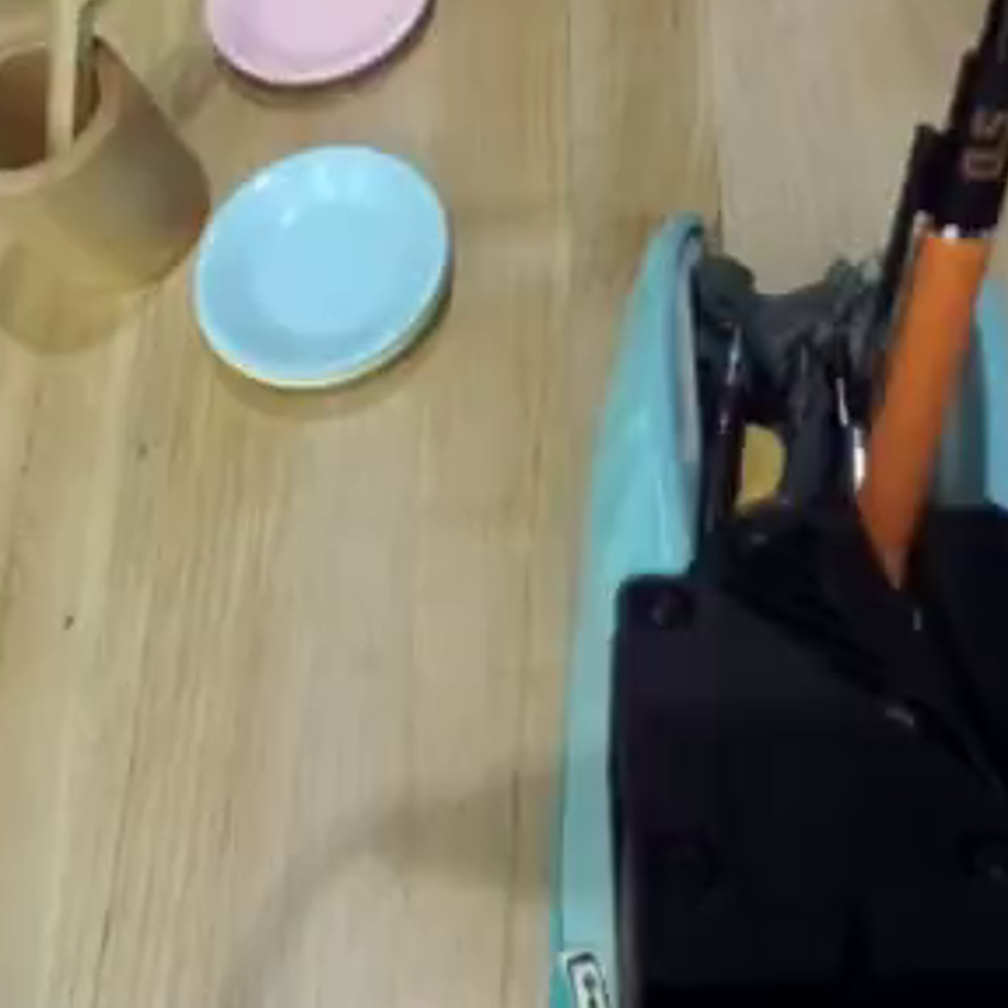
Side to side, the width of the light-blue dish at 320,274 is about 7.7 cm.
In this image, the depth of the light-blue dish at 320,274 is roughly 38.5 cm.
